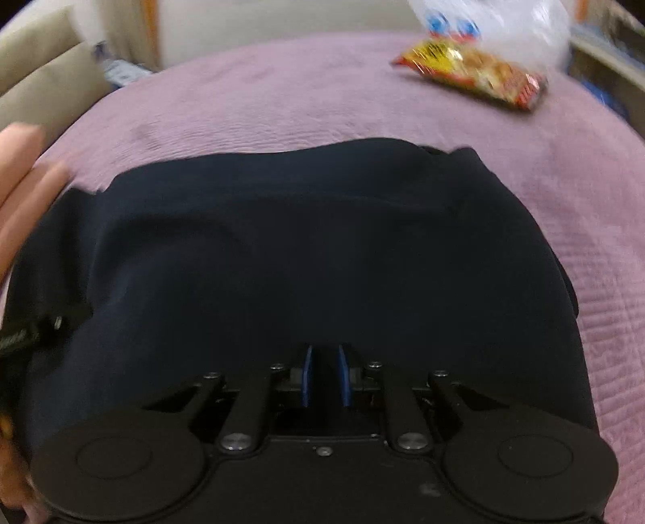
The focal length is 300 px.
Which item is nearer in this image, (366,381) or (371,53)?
(366,381)

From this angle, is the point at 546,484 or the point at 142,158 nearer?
the point at 546,484

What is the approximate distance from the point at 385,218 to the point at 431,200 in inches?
1.47

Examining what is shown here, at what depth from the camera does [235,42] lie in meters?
1.18

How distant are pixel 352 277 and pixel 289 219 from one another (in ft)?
0.16

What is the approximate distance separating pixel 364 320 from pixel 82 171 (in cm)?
62.9

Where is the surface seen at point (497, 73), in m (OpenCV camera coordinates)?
(0.256, -0.312, 0.315)

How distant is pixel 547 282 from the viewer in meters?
0.13

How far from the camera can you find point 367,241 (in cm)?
15.7

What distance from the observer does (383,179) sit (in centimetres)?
18.7

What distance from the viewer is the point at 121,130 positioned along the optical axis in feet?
1.62

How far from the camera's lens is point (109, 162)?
407 millimetres

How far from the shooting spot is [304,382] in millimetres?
94

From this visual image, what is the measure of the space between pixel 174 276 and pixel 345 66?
56.0 cm

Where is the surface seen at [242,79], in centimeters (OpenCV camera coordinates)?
(-18.3, -43.7, 52.6)

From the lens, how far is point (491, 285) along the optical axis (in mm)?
142

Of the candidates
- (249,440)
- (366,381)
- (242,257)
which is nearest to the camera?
(249,440)

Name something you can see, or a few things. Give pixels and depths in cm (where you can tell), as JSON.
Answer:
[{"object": "clear plastic bag", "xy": [520, 20]}, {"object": "bed cover", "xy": [282, 105], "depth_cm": 39.8}, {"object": "snack bag", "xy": [475, 76], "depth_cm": 32.7}, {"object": "cloth", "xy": [306, 250], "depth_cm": 15.9}]
